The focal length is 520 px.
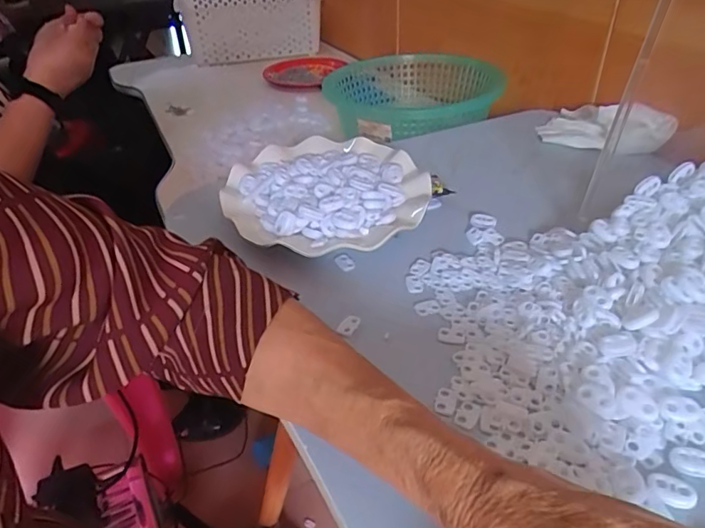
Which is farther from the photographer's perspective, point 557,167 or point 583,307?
point 557,167

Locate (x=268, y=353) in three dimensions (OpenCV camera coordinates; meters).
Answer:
(-0.044, 0.047, 0.272)

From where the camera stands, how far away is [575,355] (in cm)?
32.5

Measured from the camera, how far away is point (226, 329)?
287 mm

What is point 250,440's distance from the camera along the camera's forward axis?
1045 millimetres

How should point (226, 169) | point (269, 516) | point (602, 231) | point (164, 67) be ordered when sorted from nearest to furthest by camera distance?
point (602, 231), point (226, 169), point (269, 516), point (164, 67)

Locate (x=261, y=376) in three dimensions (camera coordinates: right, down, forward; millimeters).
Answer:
(-48, 59, 275)

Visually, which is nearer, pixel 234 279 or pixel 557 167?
pixel 234 279

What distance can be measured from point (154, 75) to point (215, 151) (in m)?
0.477

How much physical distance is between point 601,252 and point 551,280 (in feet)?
0.142

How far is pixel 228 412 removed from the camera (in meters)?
1.172

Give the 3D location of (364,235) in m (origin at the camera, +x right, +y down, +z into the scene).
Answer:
(0.010, -0.024, 0.430)

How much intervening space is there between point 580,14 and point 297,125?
1.448ft

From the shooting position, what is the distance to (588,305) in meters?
0.348

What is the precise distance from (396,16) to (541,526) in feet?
3.686

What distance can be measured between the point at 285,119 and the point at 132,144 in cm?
54.7

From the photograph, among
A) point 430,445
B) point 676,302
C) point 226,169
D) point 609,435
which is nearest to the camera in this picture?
point 430,445

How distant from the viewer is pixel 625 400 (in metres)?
0.294

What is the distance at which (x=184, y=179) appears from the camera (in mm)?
745

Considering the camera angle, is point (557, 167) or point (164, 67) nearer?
point (557, 167)

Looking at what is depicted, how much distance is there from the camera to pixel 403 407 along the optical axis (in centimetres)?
23.7

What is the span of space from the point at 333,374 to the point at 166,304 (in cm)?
10.1

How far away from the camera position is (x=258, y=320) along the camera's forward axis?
0.286 m
